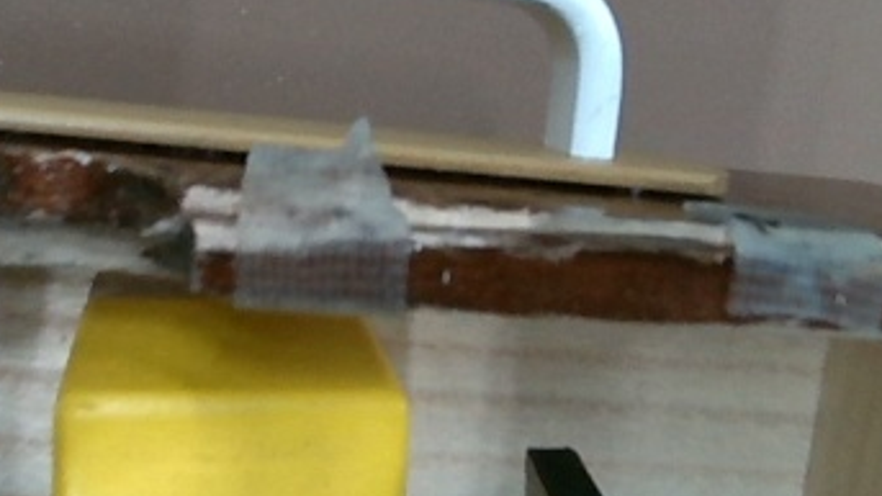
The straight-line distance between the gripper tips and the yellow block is 1.3 inches.
